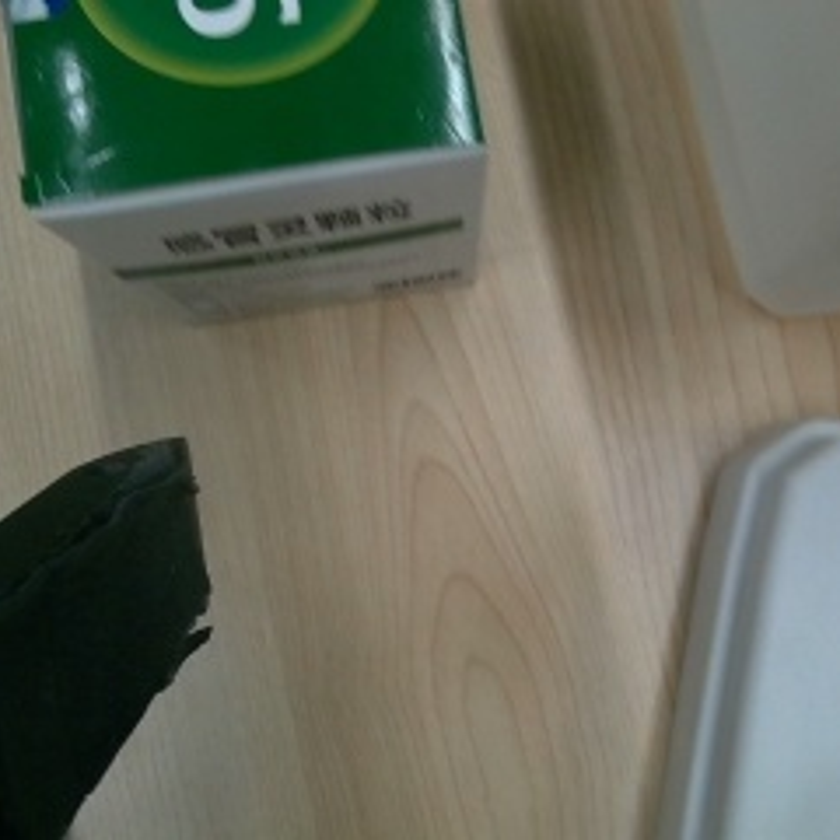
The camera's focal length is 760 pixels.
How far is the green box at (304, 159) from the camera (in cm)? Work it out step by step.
Actual size ~ 7.6 cm
Edges: (22, 159), (484, 159)
Apparent size = 484 - 22 = 462 px
Depth = focal length * actual size / apparent size = 760 * 7.6 / 462 = 12.5 cm
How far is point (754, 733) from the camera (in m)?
0.166
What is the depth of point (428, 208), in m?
0.146
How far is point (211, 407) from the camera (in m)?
0.193
